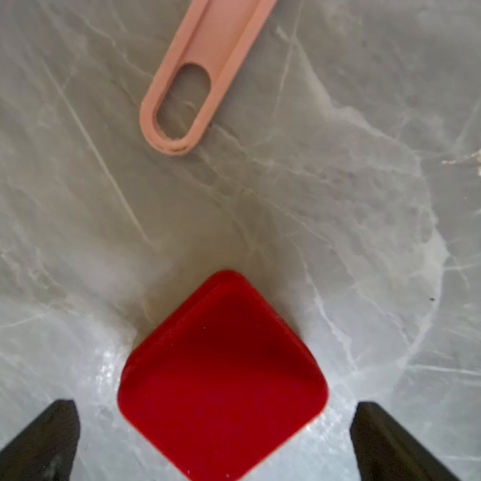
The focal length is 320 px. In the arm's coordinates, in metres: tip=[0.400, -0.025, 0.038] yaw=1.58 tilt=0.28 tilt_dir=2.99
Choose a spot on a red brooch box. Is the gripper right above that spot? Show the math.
Red brooch box: at (222, 386)
Where the gripper would land: (208, 390)
Offset right in the picture ≈ 0.004 m
Offset up in the picture ≈ 0.002 m
Picture right, in the arm's axes = (cos(yaw), sin(yaw)) = (cos(1.58), sin(1.58)) = (-0.009, 1.000)
Picture up, in the arm's axes = (-sin(yaw), cos(yaw)) = (-1.000, -0.009)
Move = offset right × picture right + offset up × picture up = 0.004 × (-0.009, 1.000) + 0.002 × (-1.000, -0.009) = (-0.002, 0.004) m
Goal = tip + move = (0.400, -0.025) + (-0.002, 0.004) = (0.398, -0.021) m
Length of the move = √((-0.002)² + 0.004²) = 0.004 m
Lined up (within 0.02 m)? 0.004 < 0.02, so yes
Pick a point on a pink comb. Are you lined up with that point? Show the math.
Pink comb: at (210, 56)
Where the gripper would land: (208, 390)
Offset right in the picture ≈ 0.001 m
Offset up in the picture ≈ 0.101 m
Picture right, in the arm's axes = (cos(yaw), sin(yaw)) = (cos(1.58), sin(1.58)) = (-0.009, 1.000)
Picture up, in the arm's axes = (-sin(yaw), cos(yaw)) = (-1.000, -0.009)
Move = offset right × picture right + offset up × picture up = 0.001 × (-0.009, 1.000) + 0.101 × (-1.000, -0.009) = (-0.101, 0.000) m
Goal = tip + move = (0.400, -0.025) + (-0.101, 0.000) = (0.299, -0.025) m
Length of the move = √((-0.101)² + 0.000²) = 0.101 m
Lined up (within 0.02 m)? 0.101 ≥ 0.02, so no
